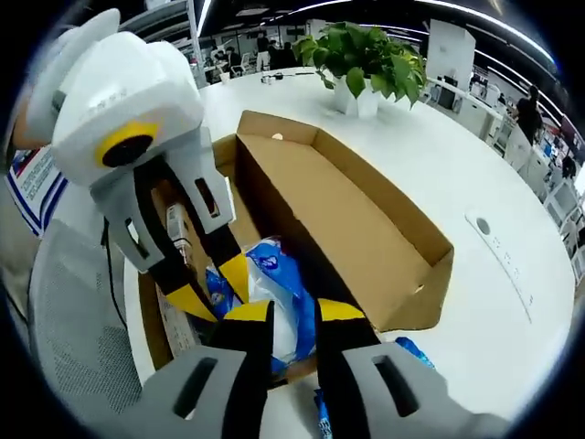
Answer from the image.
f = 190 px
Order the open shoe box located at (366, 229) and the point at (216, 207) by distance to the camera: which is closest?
point at (216, 207)

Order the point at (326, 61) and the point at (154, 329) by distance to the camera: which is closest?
point at (154, 329)

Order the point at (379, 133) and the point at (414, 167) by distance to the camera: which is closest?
point at (414, 167)

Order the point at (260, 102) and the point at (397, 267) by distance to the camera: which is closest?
point at (397, 267)

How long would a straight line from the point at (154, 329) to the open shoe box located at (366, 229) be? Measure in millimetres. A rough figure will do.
219

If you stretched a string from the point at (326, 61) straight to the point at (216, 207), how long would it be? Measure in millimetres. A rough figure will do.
472

